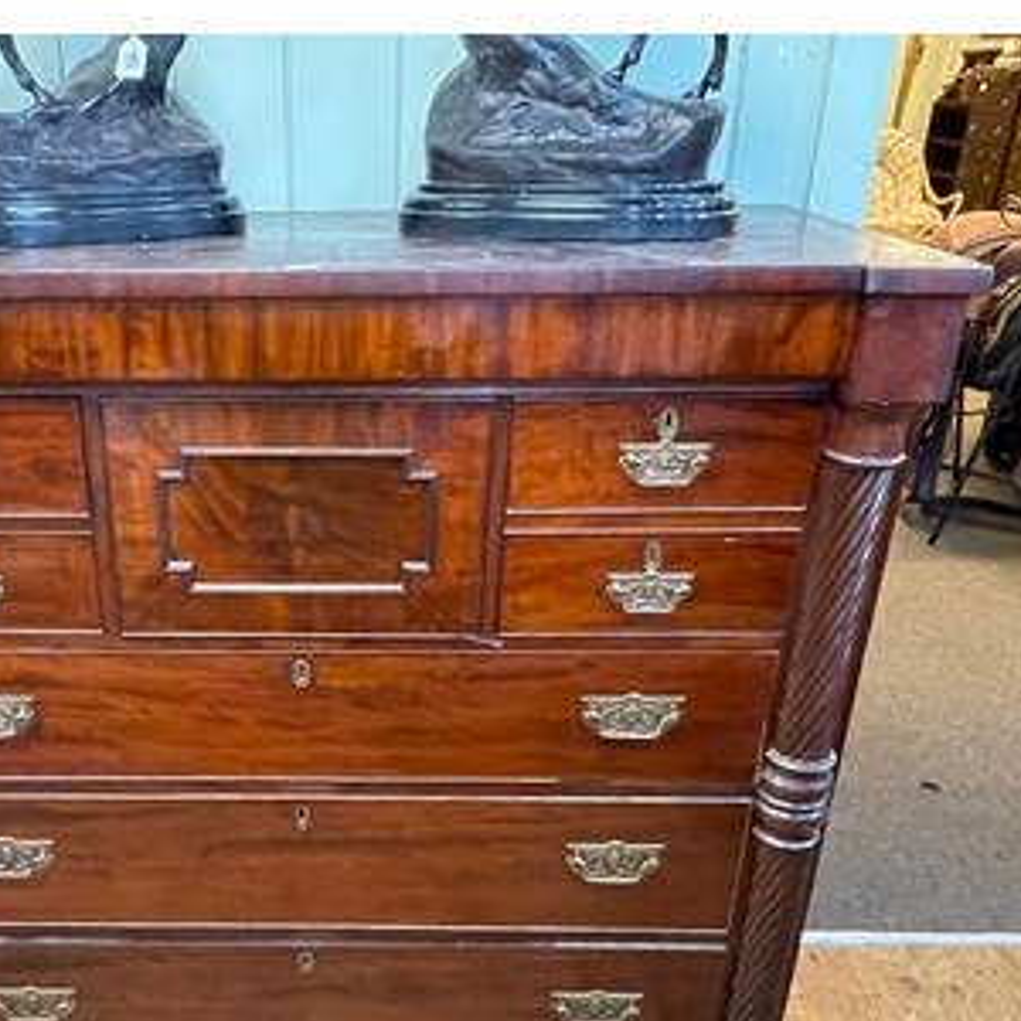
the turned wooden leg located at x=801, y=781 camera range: 1.613 meters.
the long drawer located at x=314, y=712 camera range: 1.631 meters.
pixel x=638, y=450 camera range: 1.492 meters.
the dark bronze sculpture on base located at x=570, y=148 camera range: 1.569 meters.
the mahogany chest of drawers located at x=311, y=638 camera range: 1.590 meters.
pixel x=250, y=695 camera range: 1.625 meters.
